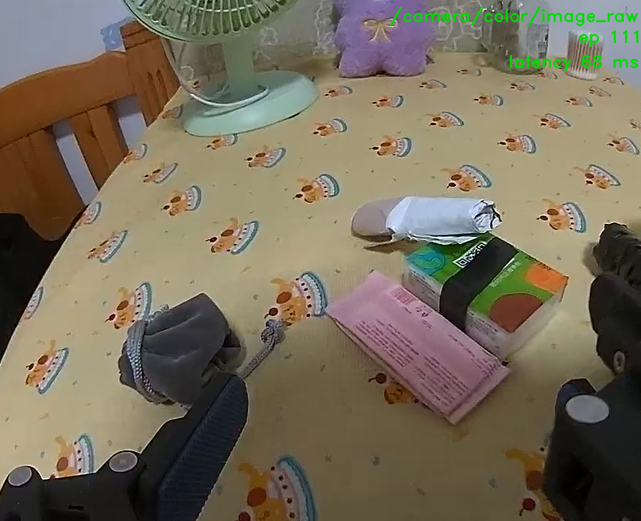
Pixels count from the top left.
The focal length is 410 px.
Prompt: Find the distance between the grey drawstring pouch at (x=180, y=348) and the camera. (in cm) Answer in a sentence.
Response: Its depth is about 17.8 centimetres.

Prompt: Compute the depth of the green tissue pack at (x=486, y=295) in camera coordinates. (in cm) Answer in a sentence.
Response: It's about 18.6 centimetres away.

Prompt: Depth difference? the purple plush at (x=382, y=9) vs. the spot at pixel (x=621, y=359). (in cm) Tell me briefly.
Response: 39.2 centimetres behind.

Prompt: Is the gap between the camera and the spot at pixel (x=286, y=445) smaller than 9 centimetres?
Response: nope

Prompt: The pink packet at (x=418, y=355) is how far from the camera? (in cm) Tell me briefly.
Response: Estimated at 18.5 centimetres.

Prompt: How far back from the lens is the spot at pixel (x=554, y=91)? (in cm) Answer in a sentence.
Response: Its depth is about 43.2 centimetres.

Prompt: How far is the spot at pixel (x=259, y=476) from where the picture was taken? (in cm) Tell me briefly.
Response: Depth: 16.3 centimetres.

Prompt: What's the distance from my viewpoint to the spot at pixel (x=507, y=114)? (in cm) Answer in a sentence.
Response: The spot at pixel (x=507, y=114) sits about 39.0 centimetres away.

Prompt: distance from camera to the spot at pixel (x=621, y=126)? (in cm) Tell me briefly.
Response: Somewhere near 34.7 centimetres.

